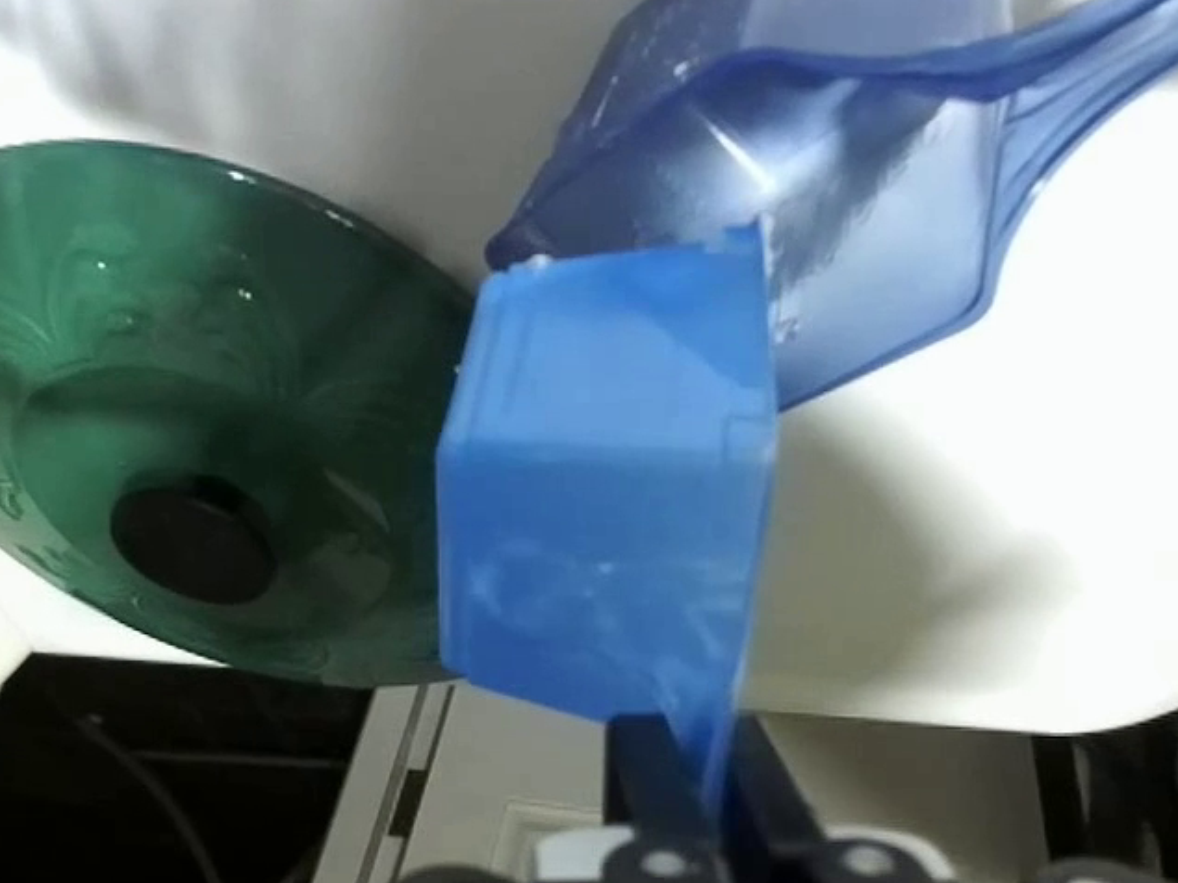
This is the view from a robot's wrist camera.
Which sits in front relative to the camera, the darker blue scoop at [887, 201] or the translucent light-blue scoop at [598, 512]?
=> translucent light-blue scoop
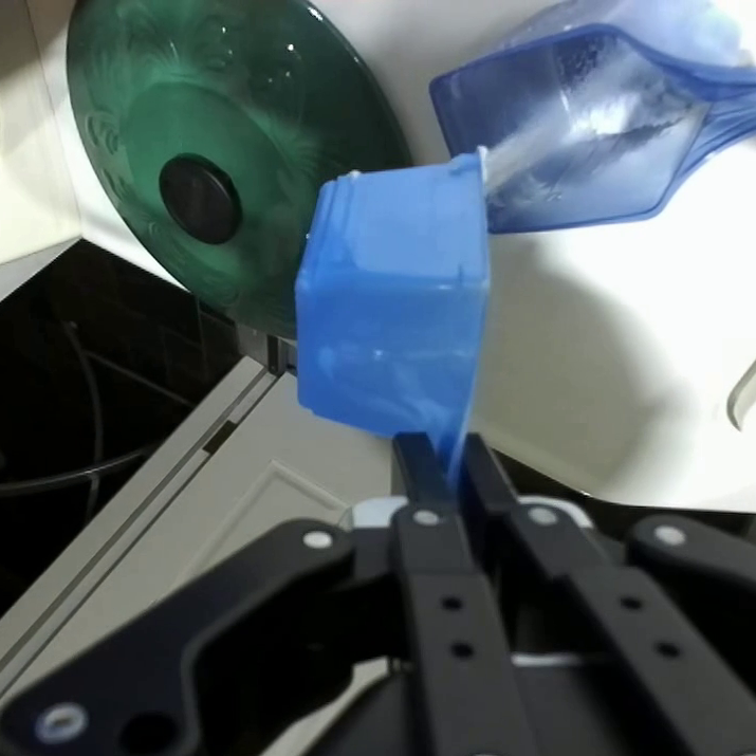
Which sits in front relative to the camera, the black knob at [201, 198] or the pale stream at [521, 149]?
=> pale stream
